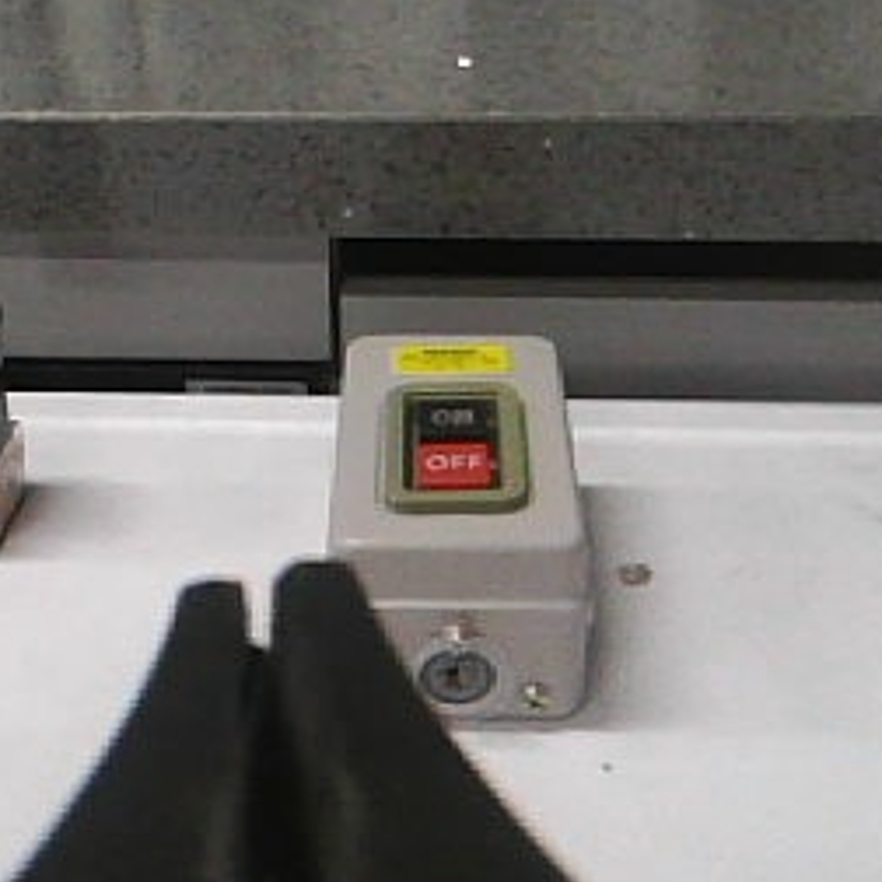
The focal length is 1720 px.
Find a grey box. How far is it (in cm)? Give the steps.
Position in the image: (463, 565)
Endpoints: (330, 528), (586, 528)
Size in pixels = 586 - 330 = 256 px
Physical size ≈ 5.6 cm
Depth = focal length × physical size / size in pixels = 1720 × 5.6 / 256 = 37.6 cm
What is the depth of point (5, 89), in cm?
52.8
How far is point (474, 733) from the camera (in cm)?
39.5
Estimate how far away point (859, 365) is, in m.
0.523
